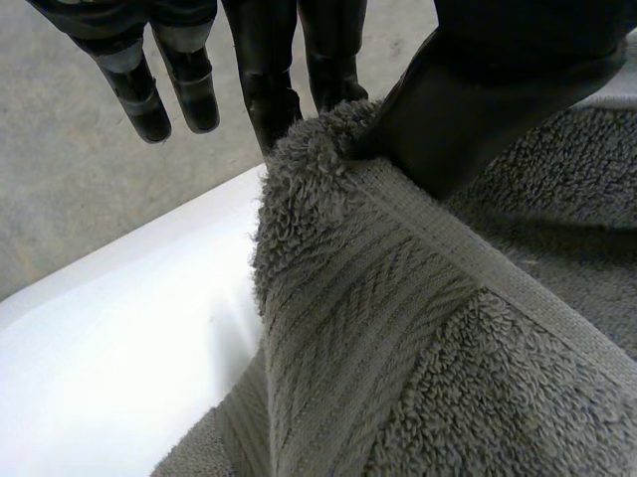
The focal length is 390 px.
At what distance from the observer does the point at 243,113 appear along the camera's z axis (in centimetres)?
62.1

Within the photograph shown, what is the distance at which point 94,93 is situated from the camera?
0.538 meters

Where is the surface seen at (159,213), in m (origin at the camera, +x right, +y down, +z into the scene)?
(-0.255, -0.046, 0.622)

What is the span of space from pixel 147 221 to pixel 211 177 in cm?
12.2

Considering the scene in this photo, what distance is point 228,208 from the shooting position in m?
0.546

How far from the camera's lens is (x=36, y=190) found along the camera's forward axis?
1.808 feet

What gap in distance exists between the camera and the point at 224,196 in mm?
589

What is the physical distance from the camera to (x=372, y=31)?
0.656 m

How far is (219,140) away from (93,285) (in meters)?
0.284

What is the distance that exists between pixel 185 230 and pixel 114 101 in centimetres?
21.3

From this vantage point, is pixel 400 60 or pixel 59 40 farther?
pixel 400 60

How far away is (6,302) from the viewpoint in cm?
56.0

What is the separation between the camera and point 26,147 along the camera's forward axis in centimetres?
53.0

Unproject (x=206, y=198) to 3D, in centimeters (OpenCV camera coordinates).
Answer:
(-17.8, -6.9, 61.5)

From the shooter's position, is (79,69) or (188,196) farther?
(188,196)

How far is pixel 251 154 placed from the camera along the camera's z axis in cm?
64.7

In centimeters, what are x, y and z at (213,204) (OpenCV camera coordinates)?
(-15.7, -5.6, 57.8)

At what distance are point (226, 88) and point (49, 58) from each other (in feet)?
0.755

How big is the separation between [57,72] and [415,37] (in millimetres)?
565

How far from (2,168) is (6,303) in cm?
19.2
